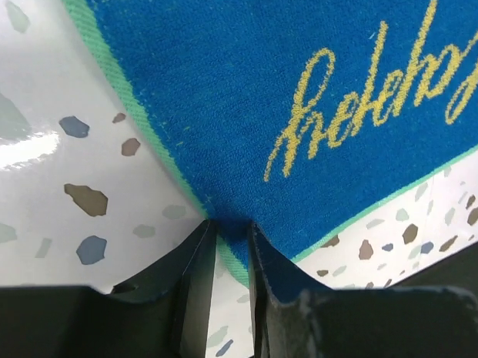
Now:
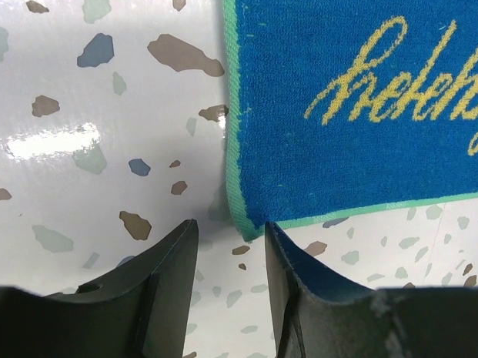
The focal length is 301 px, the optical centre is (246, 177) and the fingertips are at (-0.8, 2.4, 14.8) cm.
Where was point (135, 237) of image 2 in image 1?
[91, 213]
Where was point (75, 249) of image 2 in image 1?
[20, 237]
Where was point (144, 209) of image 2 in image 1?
[93, 179]
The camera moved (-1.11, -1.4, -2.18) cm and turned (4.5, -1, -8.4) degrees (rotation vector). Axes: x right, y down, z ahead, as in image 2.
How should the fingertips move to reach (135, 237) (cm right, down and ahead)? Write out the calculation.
In image 1: (91, 213)
Lens distortion: small
With the camera's turn undone = (91, 213) rotated by (-4.5, 1, 8.4) degrees = (91, 214)
Disparity in x = 91 − 135 = -44 px
Pixels from centre = 91 − 246 = -155 px
Depth = (focal length × move right − pixels from centre × move ahead) / disparity = (301 × (-1.11) − (-155) × (-2.18)) / (-44) = (-334.11 − 337.9) / (-44) = -672.01 / (-44) = 15.3 cm
Right of the camera = (x − centre x) × depth / focal length = (135 − 246) × 15.3 / 301 = -5.6 cm
Down from the camera = (y − centre y) × depth / focal length = (237 − 177) × 15.3 / 301 = 3.0 cm
From the fingertips = (right, down, depth) − fingertips = (-5.6, 3.0, 15.3) − (-0.8, 2.4, 14.8) = (-4.8, 0.6, 0.5) cm
Between the fingers? maybe
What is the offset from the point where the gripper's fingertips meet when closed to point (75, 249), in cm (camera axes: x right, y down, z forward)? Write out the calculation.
In image 1: (20, 237)
Lens distortion: small
With the camera's turn undone = (20, 237) rotated by (-4.5, 1, 8.4) degrees = (17, 227)
Disparity in x = 17 − 75 = -58 px
Pixels from centre = 17 − 246 = -229 px
Depth = (focal length × move right − pixels from centre × move ahead) / disparity = (301 × (-1.11) − (-229) × (-2.18)) / (-58) = (-334.11 − 499.22) / (-58) = -833.33 / (-58) = 14.4 cm
Right of the camera = (x − centre x) × depth / focal length = (75 − 246) × 14.4 / 301 = -8.2 cm
Down from the camera = (y − centre y) × depth / focal length = (249 − 177) × 14.4 / 301 = 3.4 cm
From the fingertips = (right, down, depth) − fingertips = (-8.2, 3.4, 14.4) − (-0.8, 2.4, 14.8) = (-7.4, 1.0, -0.4) cm
Between the fingers? no
